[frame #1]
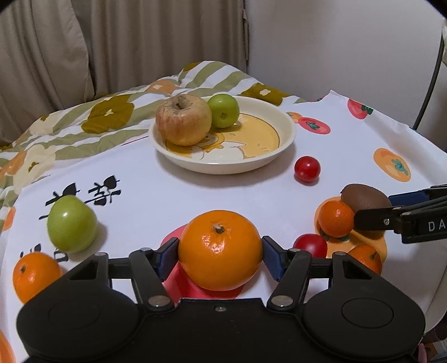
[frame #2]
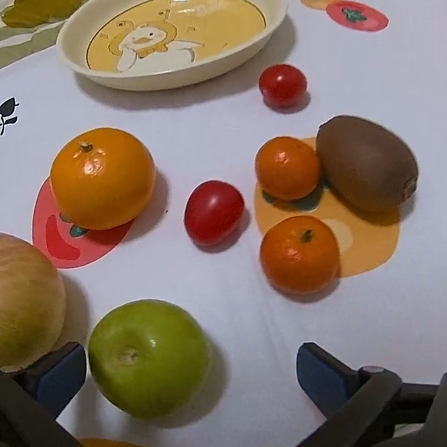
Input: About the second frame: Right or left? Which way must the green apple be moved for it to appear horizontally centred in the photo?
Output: right
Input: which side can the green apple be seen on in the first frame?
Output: left
